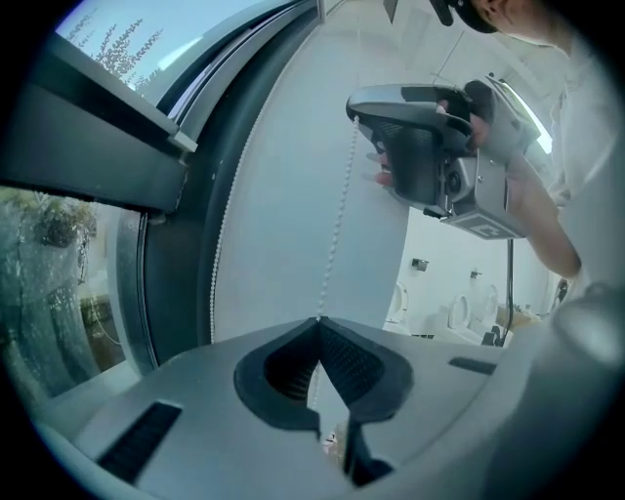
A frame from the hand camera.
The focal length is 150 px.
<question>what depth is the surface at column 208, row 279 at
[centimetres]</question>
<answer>15.8</answer>
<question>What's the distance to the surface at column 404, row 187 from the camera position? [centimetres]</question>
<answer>12.6</answer>
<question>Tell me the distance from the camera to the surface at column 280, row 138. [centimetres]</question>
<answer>16.8</answer>
